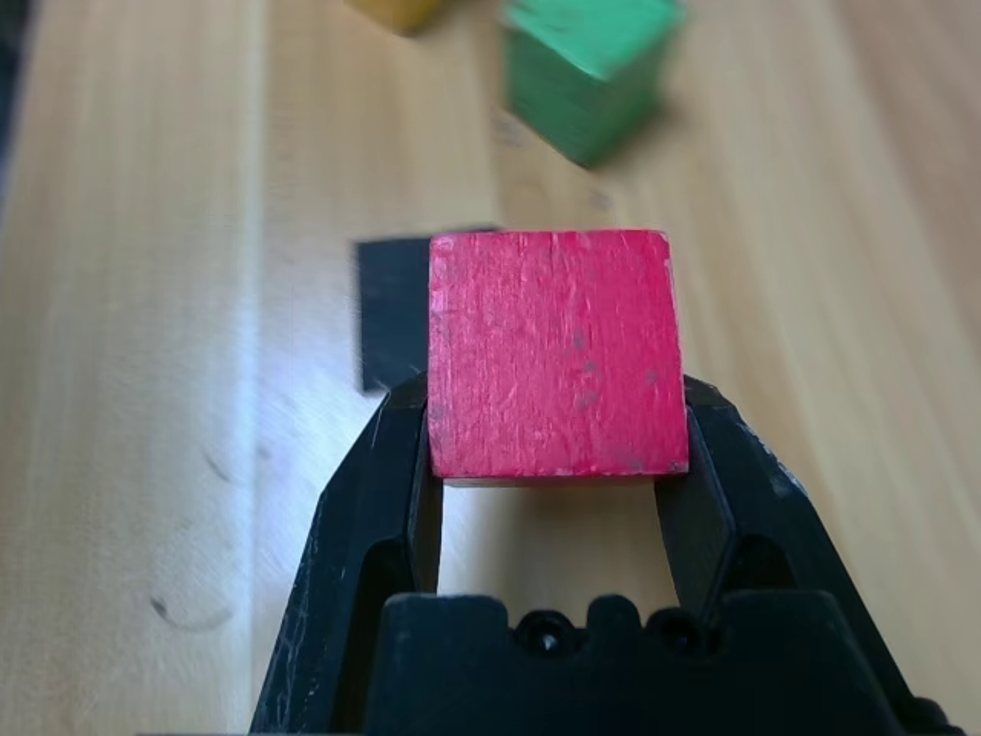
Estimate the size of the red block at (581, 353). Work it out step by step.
Real size ≈ 4.1 cm
Edges: (428, 357), (681, 351)
Size in the image = √((681 − 428)² + (357 − 351)²) = 253 px
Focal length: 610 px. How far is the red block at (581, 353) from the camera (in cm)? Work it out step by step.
Distance = focal length × real size / size in the image = 610 × 4.1 / 253 = 9.9 cm
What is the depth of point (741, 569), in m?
0.082
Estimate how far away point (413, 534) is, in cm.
8.1
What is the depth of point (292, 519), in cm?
16.5
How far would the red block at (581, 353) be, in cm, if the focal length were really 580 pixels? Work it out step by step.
Distance = focal length × real size / size in the image = 580 × 4.1 / 253 = 9.4 cm
